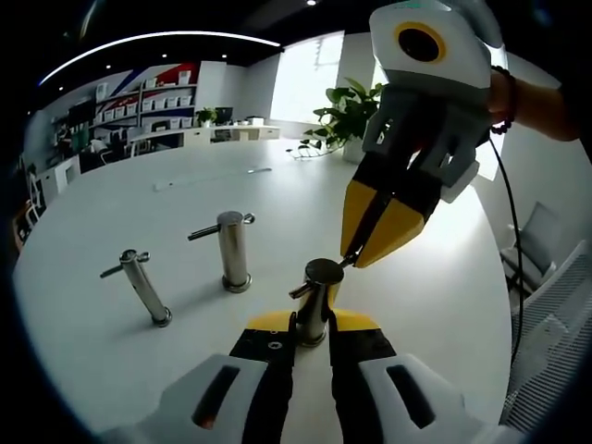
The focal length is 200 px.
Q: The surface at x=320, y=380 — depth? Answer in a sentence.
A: Relative to the camera, the surface at x=320, y=380 sits at a depth of 9.5 centimeters.
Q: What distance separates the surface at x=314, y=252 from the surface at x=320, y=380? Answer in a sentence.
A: Measured point to point, the surface at x=314, y=252 and the surface at x=320, y=380 are 13.7 centimeters apart.
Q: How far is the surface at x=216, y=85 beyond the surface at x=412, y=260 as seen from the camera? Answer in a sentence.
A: Subtracting the depth of the surface at x=412, y=260 from that of the surface at x=216, y=85 gives 362.5 centimeters.
